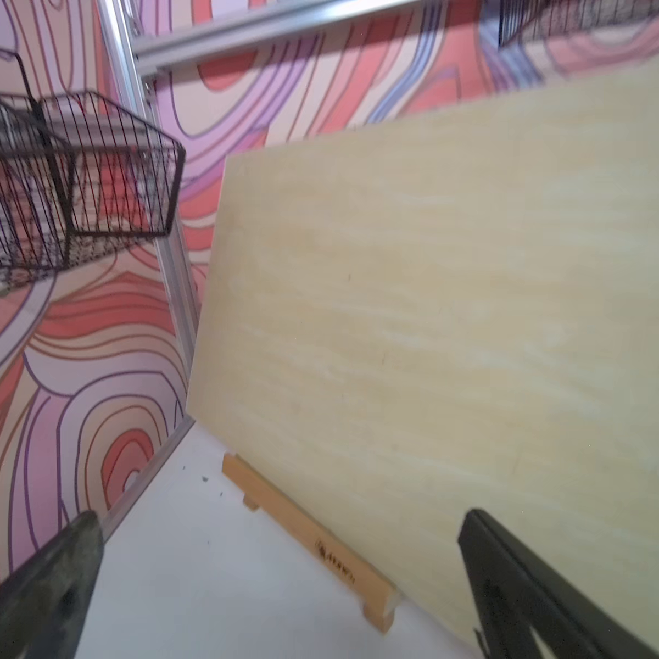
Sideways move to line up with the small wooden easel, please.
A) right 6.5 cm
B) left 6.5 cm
A

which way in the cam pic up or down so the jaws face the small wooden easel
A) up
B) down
B

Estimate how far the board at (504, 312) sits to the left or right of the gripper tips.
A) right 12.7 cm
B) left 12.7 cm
A

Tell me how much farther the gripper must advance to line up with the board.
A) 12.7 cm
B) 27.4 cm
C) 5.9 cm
A

